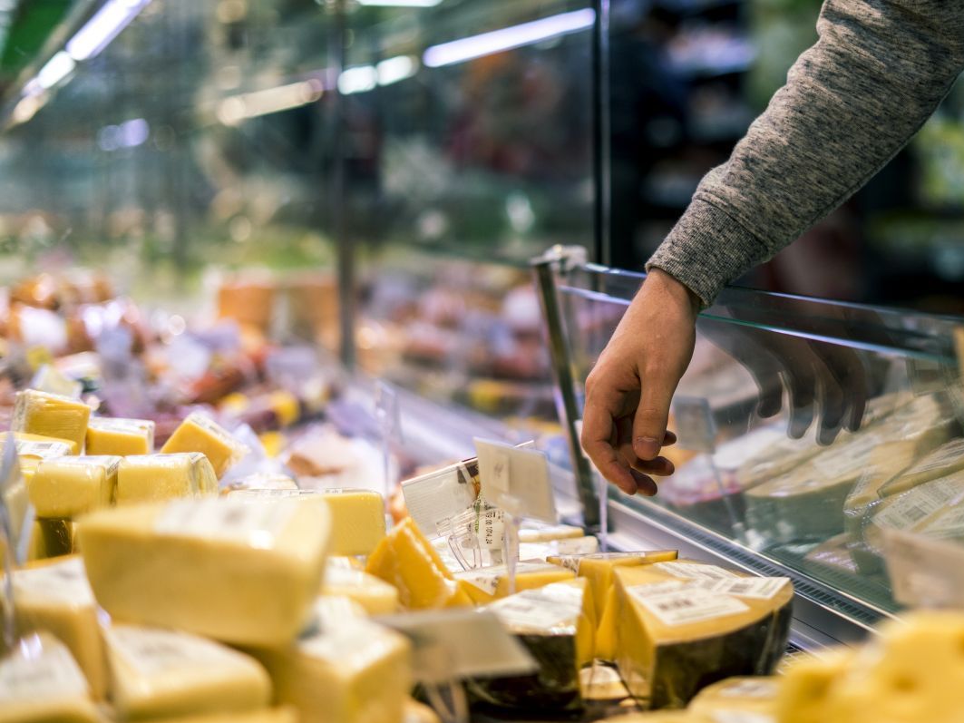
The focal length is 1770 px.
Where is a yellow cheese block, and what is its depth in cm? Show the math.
Location: (210, 565)
Opposite edges: (85, 562), (322, 570)
Apparent size = sqrt((322 - 85)^2 + (570 - 562)^2) = 237 px
True size ≈ 12.9 cm
Distance from the camera = focal length * true size / apparent size = 1770 * 12.9 / 237 = 96.3 cm
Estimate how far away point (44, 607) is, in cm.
100.9
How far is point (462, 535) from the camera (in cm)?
125.8
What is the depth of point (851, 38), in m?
1.280
